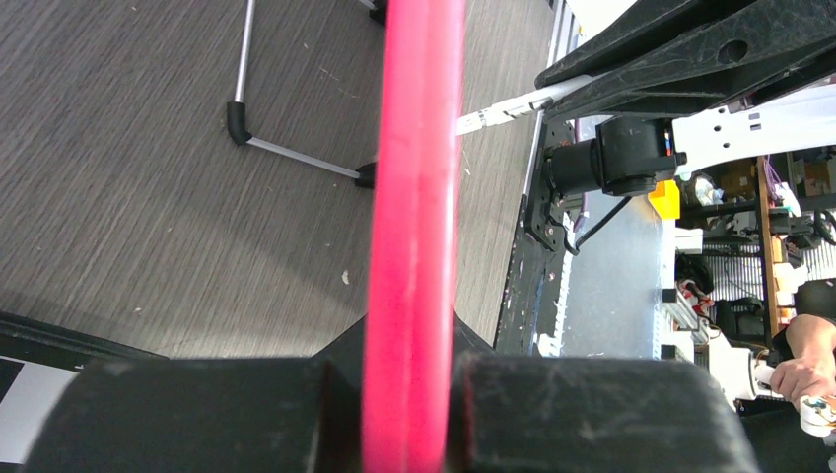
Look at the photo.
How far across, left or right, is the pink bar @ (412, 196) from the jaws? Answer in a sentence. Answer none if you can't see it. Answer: Measured left/right from the fingertips, the pink bar @ (412, 196) sits 0.2 centimetres right.
